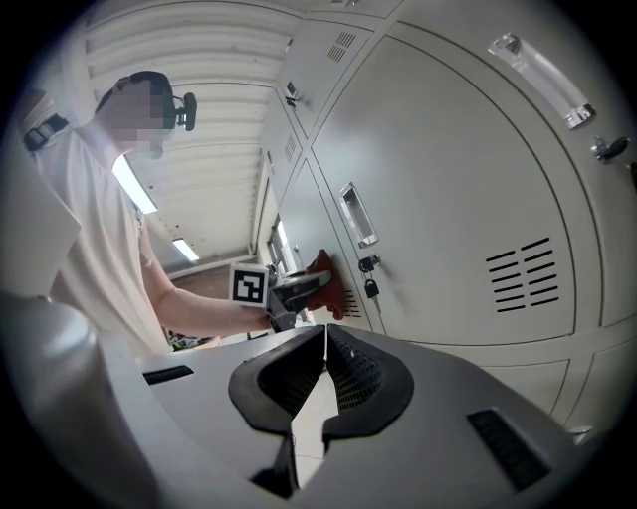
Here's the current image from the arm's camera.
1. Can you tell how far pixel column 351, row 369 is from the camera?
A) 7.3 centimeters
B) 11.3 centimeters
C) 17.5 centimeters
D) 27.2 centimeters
A
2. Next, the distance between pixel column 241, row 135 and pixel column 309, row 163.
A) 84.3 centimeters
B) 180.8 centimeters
B
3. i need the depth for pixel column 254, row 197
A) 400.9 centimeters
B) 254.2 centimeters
B
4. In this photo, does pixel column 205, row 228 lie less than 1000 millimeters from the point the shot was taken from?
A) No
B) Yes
A
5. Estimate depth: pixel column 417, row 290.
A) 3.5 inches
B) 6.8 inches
B
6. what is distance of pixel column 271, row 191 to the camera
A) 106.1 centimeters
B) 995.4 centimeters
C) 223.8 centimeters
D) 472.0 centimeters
C
